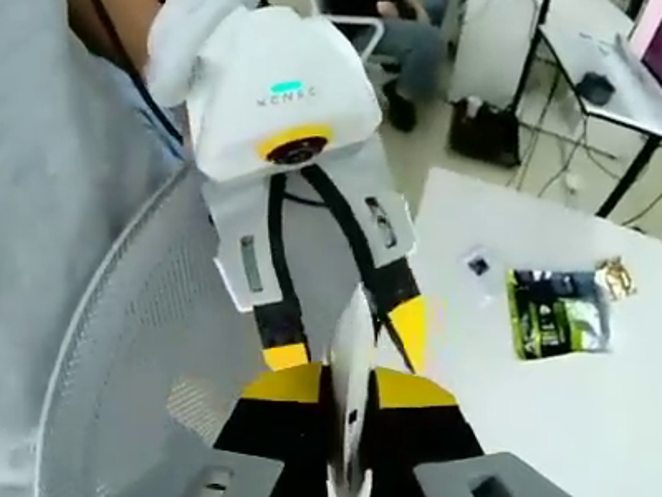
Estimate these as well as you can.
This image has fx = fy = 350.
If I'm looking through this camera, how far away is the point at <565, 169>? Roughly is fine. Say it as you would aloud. One hundred fifty-one centimetres.
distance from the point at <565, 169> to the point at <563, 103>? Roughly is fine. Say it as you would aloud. Forty-seven centimetres.
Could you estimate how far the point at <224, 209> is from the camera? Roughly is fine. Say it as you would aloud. Sixteen centimetres.
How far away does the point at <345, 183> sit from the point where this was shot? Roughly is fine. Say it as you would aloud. Sixteen centimetres.
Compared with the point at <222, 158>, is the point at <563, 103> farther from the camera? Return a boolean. True
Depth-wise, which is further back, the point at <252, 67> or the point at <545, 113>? The point at <545, 113>.
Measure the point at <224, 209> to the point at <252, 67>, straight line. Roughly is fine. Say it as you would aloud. Eight centimetres.
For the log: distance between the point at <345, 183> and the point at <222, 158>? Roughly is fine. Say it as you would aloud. Seven centimetres.
